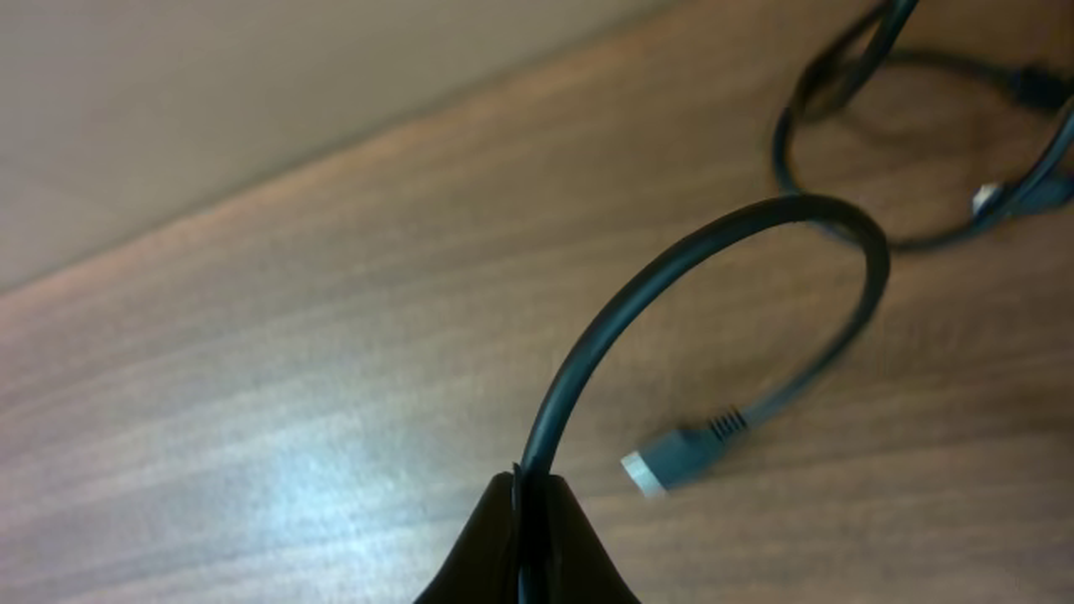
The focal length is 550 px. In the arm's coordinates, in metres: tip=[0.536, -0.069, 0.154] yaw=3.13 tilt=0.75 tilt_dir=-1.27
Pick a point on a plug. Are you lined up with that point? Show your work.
Plug: pixel (673, 460)
Spot straight below the gripper: (633, 474)
Gap right in the image ~ 0.018 m
Gap up in the image ~ 0.006 m
Image right, in the arm's axes = (cos(yaw), sin(yaw)) = (cos(3.13), sin(3.13)) = (-1.000, 0.012)
Image up, in the arm's axes = (-sin(yaw), cos(yaw)) = (-0.012, -1.000)
Move = gap right * image right + gap up * image up = 0.018 * (-1.000, 0.012) + 0.006 * (-0.012, -1.000) = (-0.018, -0.006) m
New position = tip + move = (0.536, -0.069) + (-0.018, -0.006) = (0.518, -0.075) m
Distance to move = sqrt((-0.018)**2 + (-0.006)**2) = 0.019 m
Lined up (within 0.02 m)? 0.019 < 0.02, so yes
